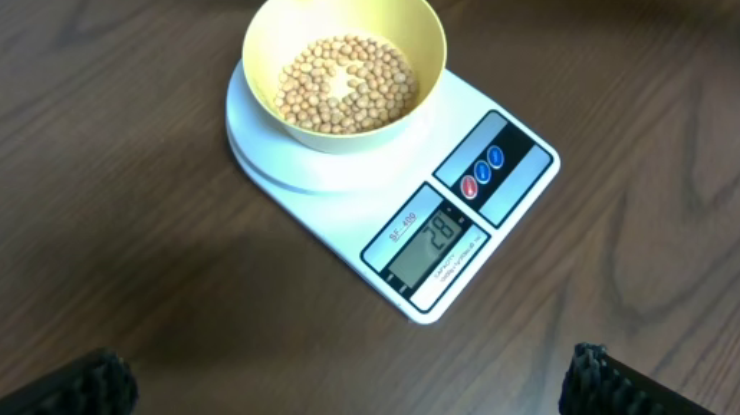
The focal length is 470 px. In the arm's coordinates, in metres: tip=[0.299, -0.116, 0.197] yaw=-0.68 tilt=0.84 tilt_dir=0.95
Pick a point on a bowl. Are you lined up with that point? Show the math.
Bowl: pixel (345, 56)
Going straight down, the gripper lands at: (370, 395)
Error right in the image ≈ -0.013 m
Error up in the image ≈ 0.209 m
Image right, in the arm's axes = (cos(yaw), sin(yaw)) = (cos(-0.68), sin(-0.68)) = (0.778, -0.629)
Image up, in the arm's axes = (-sin(yaw), cos(yaw)) = (0.629, 0.778)
Move = error right × image right + error up × image up = -0.013 × (0.778, -0.629) + 0.209 × (0.629, 0.778) = (0.121, 0.171) m
Target = tip + move = (0.299, -0.116) + (0.121, 0.171) = (0.420, 0.055) m
Length of the move = √(0.121² + 0.171²) = 0.209 m
Lined up (within 0.02 m)? 0.209 ≥ 0.02, so no
